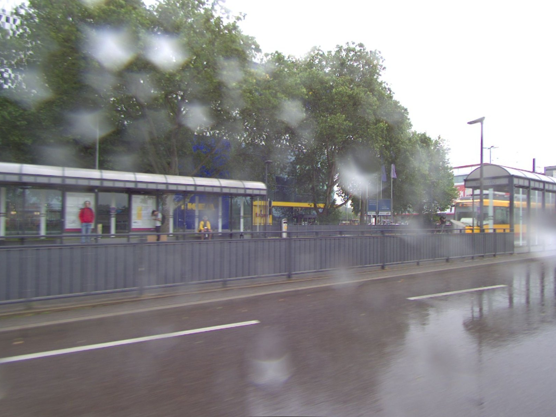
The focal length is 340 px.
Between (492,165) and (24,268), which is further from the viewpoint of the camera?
(492,165)

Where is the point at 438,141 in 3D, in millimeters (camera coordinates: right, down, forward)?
(27400, -10948, 57577)

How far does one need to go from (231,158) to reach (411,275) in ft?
84.9

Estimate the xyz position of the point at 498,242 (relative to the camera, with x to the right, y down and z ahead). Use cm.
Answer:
(784, 115, 1191)

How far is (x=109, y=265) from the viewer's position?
17.2ft

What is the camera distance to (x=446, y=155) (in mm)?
57801

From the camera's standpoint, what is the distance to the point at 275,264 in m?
6.81

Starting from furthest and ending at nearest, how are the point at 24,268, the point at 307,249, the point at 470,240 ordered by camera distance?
1. the point at 470,240
2. the point at 307,249
3. the point at 24,268

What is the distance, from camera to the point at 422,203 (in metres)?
58.9

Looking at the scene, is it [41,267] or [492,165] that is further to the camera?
[492,165]

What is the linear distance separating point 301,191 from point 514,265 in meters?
33.6

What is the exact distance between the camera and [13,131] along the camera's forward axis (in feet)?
70.9

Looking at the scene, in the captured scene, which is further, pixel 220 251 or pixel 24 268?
pixel 220 251

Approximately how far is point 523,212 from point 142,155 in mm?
24545

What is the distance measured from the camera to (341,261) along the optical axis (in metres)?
7.72

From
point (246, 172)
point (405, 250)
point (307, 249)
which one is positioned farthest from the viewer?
point (246, 172)

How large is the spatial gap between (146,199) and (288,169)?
19.8 metres

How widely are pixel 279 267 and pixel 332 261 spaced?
1.35 m

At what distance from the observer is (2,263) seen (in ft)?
14.8

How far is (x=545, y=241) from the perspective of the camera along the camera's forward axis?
560 inches

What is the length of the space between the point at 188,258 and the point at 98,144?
25124 mm

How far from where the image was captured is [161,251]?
5.65 metres

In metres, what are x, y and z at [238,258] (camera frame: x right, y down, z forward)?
(-0.73, 0.88, 6.35)
